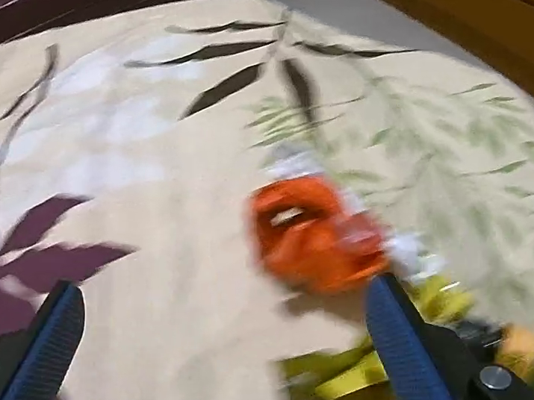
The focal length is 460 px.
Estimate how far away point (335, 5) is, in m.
1.784
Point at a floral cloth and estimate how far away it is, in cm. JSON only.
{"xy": [98, 154], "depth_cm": 26.3}
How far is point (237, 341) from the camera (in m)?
0.169
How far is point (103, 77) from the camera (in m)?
0.357
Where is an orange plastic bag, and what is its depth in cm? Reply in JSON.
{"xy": [322, 248], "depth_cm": 16.3}
